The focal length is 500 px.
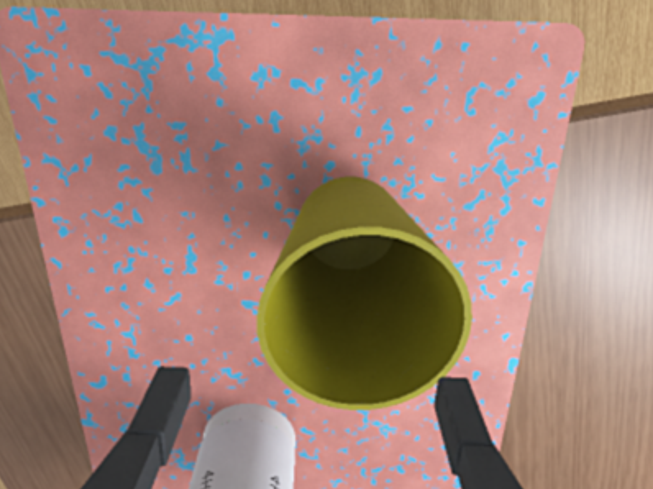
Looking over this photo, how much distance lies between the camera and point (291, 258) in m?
0.19

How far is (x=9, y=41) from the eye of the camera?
253 millimetres

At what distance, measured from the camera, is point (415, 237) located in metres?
0.19

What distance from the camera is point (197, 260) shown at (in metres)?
0.30

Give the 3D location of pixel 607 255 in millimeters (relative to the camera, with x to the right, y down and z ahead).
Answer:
(175, 7, 309)

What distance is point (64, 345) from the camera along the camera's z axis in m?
0.33

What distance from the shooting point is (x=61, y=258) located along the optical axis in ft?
1.00

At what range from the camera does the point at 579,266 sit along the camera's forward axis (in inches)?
12.30

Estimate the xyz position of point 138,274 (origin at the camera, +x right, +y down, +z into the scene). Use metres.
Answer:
(-0.114, 0.018, 0.309)

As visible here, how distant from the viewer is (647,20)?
2.792 feet
